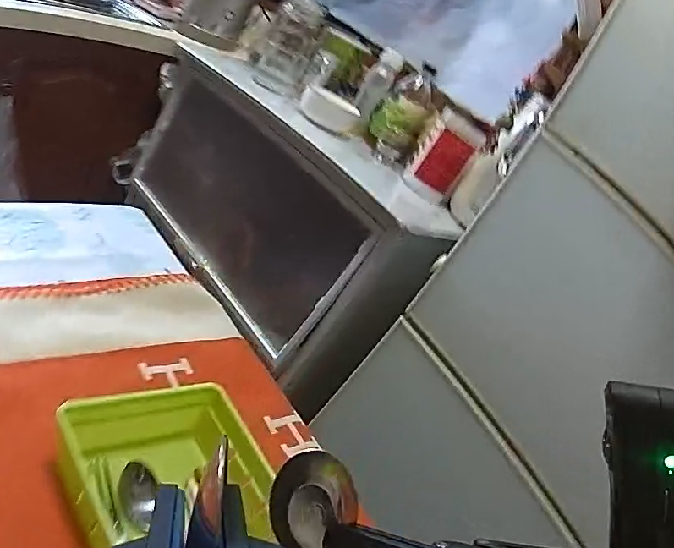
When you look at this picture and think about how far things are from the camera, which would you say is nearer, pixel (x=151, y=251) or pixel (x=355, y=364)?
Pixel (x=151, y=251) is nearer the lens.
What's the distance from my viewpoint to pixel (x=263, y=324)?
Looks like 0.877 metres.
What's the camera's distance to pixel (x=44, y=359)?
I'd estimate 0.331 metres.
